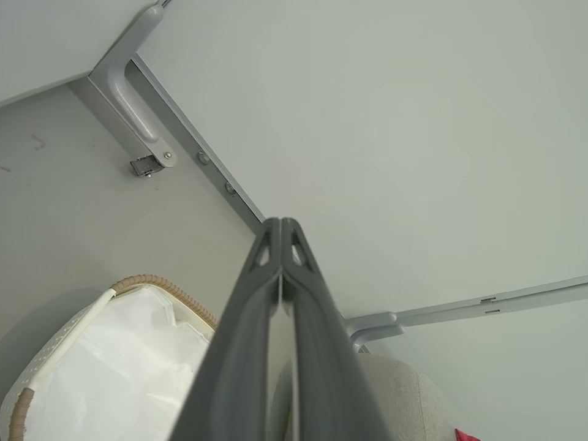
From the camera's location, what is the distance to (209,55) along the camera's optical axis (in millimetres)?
539

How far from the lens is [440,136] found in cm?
56.0

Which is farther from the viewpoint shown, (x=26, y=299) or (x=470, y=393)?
(x=470, y=393)

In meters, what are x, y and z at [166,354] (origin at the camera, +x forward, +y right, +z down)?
(0.440, -0.192, 0.203)

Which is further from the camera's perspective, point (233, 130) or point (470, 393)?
point (470, 393)

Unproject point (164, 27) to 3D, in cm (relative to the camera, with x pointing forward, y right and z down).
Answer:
(51.9, -23.9, -36.0)

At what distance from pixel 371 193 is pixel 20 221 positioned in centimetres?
62.6

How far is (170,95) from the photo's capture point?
604 millimetres

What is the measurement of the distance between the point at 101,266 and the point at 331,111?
0.49 meters

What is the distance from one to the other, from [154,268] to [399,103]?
0.54 metres

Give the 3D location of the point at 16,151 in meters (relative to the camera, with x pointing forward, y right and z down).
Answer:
(0.405, -0.417, -0.104)

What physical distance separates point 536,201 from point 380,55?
42.5 cm

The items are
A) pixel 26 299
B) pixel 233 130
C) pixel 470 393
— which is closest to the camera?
pixel 26 299

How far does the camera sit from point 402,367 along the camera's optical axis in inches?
24.96

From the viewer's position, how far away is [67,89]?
50.0 cm

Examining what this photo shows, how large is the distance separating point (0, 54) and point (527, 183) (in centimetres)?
81.1

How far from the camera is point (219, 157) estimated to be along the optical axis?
67.9cm

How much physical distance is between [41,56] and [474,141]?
2.199ft

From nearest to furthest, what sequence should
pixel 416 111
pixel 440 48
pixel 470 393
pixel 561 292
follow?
pixel 440 48 → pixel 416 111 → pixel 561 292 → pixel 470 393

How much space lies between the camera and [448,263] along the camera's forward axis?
748 mm

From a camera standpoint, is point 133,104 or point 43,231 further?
point 133,104

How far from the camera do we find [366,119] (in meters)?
0.57

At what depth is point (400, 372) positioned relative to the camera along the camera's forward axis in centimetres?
62.3
